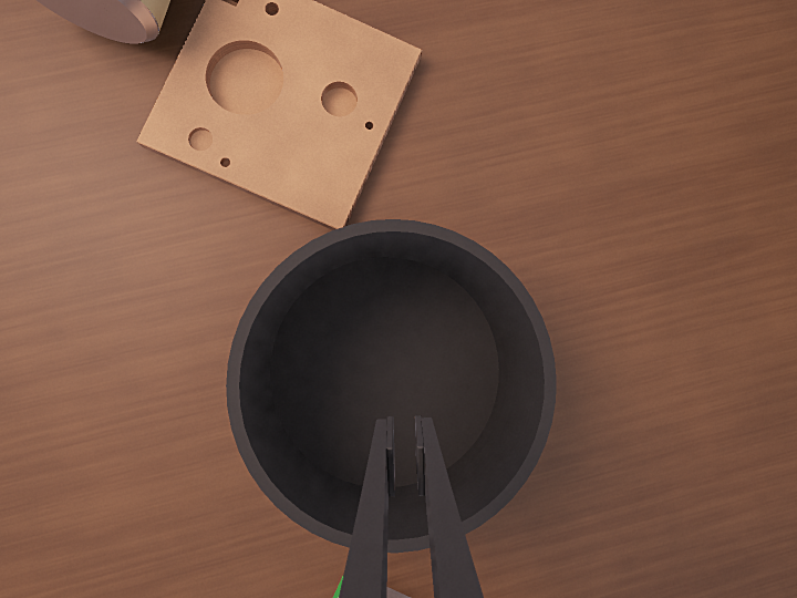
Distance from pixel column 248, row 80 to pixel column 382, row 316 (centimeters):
14.1
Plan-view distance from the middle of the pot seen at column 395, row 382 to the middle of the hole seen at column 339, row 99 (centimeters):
14.0
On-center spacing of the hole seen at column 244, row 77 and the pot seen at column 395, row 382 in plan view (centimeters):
16.4
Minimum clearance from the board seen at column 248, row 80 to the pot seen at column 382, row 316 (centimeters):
1.1
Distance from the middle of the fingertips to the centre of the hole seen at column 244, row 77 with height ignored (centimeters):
17.4
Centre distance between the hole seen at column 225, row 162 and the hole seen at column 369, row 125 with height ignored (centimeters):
7.5
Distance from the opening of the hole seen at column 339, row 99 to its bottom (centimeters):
0.7
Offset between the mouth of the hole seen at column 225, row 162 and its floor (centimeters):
0.4
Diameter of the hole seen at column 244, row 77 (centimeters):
3.9
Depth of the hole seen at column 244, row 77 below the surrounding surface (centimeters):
0.8
